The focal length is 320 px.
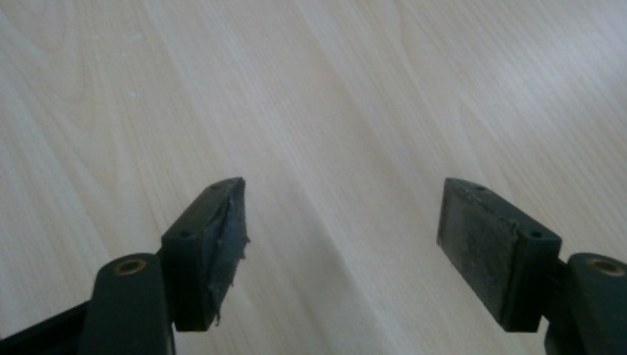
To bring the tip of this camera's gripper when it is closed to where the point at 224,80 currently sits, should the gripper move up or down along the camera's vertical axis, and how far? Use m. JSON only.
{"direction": "up", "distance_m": 0.057}

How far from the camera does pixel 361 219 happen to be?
167 mm

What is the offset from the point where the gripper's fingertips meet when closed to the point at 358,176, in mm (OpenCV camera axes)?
(16, -7, 61)

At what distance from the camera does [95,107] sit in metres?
0.15

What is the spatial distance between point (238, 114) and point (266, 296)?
90mm

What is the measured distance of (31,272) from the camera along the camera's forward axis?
4.84 inches

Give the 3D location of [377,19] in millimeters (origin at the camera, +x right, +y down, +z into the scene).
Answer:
(43, -104, 211)

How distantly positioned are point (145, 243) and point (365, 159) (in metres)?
0.12

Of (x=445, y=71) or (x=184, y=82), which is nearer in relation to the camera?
(x=184, y=82)

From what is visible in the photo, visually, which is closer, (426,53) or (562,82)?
(426,53)

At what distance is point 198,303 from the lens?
0.247 feet

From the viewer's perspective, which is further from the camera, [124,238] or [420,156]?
[420,156]

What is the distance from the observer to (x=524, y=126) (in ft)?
0.72

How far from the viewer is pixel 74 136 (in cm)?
14.1

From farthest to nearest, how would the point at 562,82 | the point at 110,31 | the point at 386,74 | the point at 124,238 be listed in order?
the point at 562,82 → the point at 386,74 → the point at 110,31 → the point at 124,238

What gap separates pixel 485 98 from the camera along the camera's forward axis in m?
0.22

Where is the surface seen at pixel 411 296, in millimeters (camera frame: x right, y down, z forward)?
(50, 60, 162)

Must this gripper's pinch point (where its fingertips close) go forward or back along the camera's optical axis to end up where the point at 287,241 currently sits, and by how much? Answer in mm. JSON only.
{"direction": "forward", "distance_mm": 41}

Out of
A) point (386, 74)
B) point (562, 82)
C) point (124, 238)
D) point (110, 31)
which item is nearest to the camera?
point (124, 238)

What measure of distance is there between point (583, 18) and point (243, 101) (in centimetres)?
31.1

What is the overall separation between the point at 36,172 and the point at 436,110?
210mm

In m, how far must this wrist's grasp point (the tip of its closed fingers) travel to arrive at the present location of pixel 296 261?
0.05

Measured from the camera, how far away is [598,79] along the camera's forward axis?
26.0 centimetres

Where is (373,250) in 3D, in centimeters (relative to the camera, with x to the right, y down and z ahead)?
(3.1, 3.7, 16.3)

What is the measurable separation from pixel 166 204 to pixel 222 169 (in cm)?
3.0

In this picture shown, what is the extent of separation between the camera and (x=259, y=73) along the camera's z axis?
0.17 meters

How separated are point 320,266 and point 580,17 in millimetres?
320
